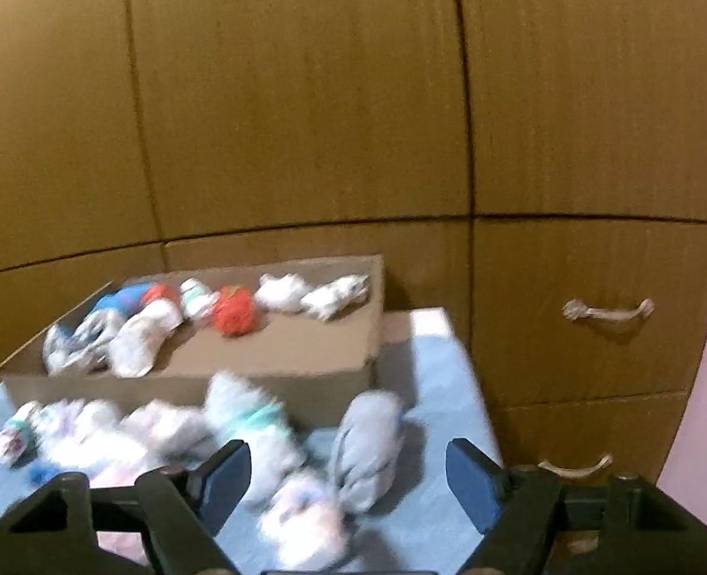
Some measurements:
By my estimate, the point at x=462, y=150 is 40 centimetres from the camera.
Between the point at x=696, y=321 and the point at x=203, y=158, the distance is 59 centimetres.
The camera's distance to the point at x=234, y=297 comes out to 39 centimetres.
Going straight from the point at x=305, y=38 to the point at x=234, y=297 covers 24 centimetres.
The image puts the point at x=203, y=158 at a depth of 42 centimetres.
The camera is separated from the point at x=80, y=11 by 35 centimetres.
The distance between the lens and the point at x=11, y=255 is 47 centimetres.
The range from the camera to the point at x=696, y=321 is 45 centimetres.
